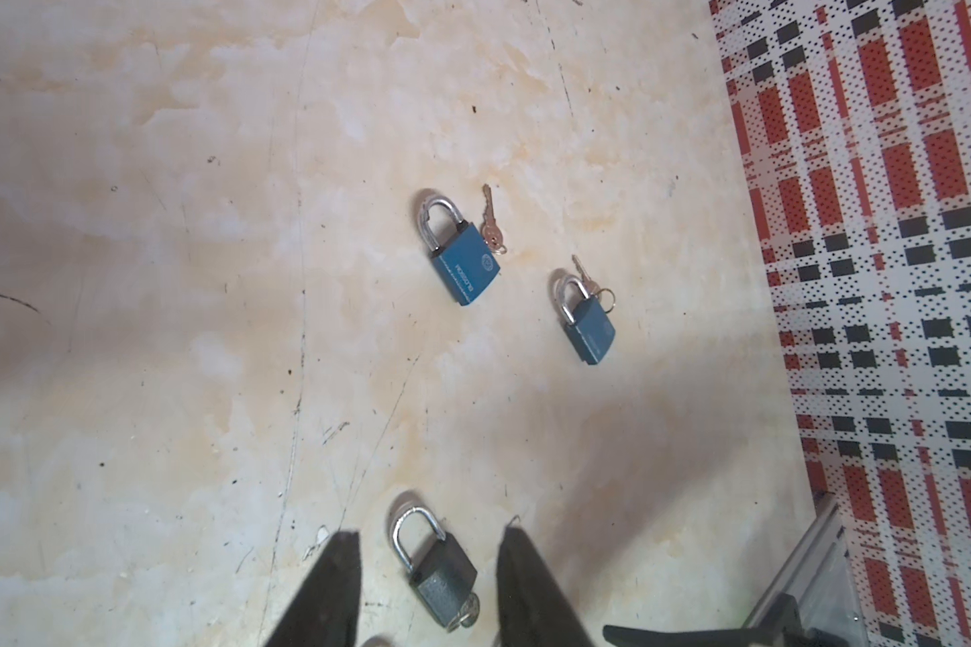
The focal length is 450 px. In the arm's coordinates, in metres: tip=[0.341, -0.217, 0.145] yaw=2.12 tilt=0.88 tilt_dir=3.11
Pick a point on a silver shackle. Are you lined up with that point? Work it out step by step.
Silver shackle: at (433, 198)
Going straight down, the gripper lands at: (255, 485)
Error right in the picture ~ 0.090 m
Error up in the picture ~ 0.147 m
Picture right, in the arm's axes = (cos(yaw), sin(yaw)) = (cos(2.12), sin(2.12)) = (-0.522, 0.853)
Picture up, in the arm's axes = (-sin(yaw), cos(yaw)) = (-0.853, -0.522)
Move = error right * picture right + error up * picture up = 0.090 * (-0.522, 0.853) + 0.147 * (-0.853, -0.522) = (-0.172, 0.000) m
New position = tip + move = (0.341, -0.217) + (-0.172, 0.000) = (0.169, -0.217) m
Length of the move = sqrt((-0.172)**2 + 0.000**2) = 0.172 m
Lined up (within 0.02 m)? 0.172 >= 0.02, so no
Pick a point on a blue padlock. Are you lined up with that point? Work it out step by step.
Blue padlock: at (465, 263)
Going straight down, the gripper lands at: (255, 485)
Error right in the picture ~ 0.109 m
Error up in the picture ~ 0.111 m
Picture right, in the arm's axes = (cos(yaw), sin(yaw)) = (cos(2.12), sin(2.12)) = (-0.522, 0.853)
Picture up, in the arm's axes = (-sin(yaw), cos(yaw)) = (-0.853, -0.522)
Move = error right * picture right + error up * picture up = 0.109 * (-0.522, 0.853) + 0.111 * (-0.853, -0.522) = (-0.152, 0.035) m
New position = tip + move = (0.341, -0.217) + (-0.152, 0.035) = (0.189, -0.182) m
Length of the move = sqrt((-0.152)**2 + 0.035**2) = 0.156 m
Lined up (within 0.02 m)? 0.156 >= 0.02, so no
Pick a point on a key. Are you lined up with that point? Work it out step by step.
Key: at (492, 235)
Going straight down, the gripper lands at: (255, 485)
Error right in the picture ~ 0.142 m
Error up in the picture ~ 0.138 m
Picture right, in the arm's axes = (cos(yaw), sin(yaw)) = (cos(2.12), sin(2.12)) = (-0.522, 0.853)
Picture up, in the arm's axes = (-sin(yaw), cos(yaw)) = (-0.853, -0.522)
Move = error right * picture right + error up * picture up = 0.142 * (-0.522, 0.853) + 0.138 * (-0.853, -0.522) = (-0.192, 0.049) m
New position = tip + move = (0.341, -0.217) + (-0.192, 0.049) = (0.149, -0.168) m
Length of the move = sqrt((-0.192)**2 + 0.049**2) = 0.198 m
Lined up (within 0.02 m)? 0.198 >= 0.02, so no
